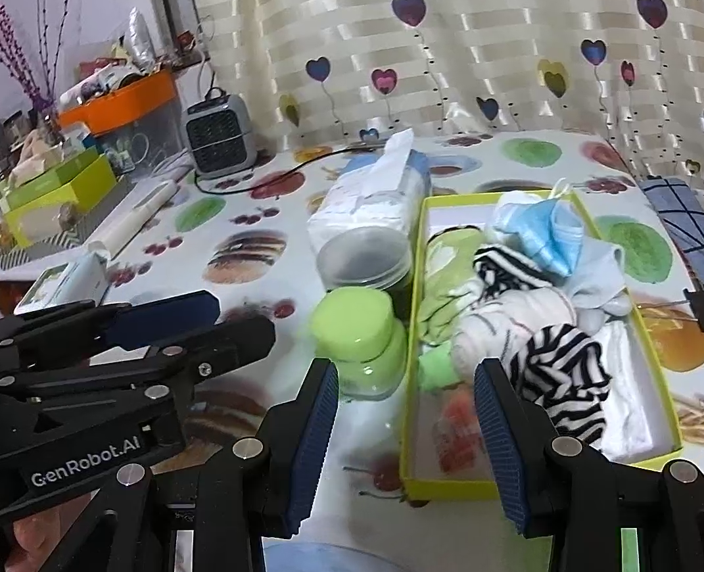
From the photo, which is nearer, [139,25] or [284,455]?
[284,455]

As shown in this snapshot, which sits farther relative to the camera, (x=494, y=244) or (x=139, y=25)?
(x=139, y=25)

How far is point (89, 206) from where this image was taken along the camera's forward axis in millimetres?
665

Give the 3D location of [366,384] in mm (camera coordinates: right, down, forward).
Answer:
(8, 61, 246)

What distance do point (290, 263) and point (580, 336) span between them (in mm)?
292

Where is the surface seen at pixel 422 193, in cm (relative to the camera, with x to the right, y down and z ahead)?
(6.6, -8.8, 37.6)

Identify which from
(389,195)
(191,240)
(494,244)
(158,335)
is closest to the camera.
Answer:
(158,335)

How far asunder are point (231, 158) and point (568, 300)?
58.9 cm

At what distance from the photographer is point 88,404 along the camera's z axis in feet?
0.294

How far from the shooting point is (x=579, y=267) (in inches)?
9.12

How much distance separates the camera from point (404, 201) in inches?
13.02

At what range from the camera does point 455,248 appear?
30.0 centimetres

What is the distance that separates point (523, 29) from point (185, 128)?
24.04 inches

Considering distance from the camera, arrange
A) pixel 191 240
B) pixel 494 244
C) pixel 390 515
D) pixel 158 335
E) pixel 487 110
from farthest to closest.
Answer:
1. pixel 487 110
2. pixel 191 240
3. pixel 494 244
4. pixel 390 515
5. pixel 158 335

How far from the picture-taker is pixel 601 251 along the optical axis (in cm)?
23.2

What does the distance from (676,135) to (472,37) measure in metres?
0.464

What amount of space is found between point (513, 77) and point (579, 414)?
653 millimetres

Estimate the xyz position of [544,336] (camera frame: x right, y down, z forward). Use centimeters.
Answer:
(9.9, 2.7, 19.3)

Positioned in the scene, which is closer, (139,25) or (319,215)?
(319,215)

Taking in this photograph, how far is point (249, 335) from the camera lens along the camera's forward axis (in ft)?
0.515

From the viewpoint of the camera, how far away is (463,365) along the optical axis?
21.4cm

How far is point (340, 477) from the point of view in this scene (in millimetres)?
225

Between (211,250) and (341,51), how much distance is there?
0.445 m
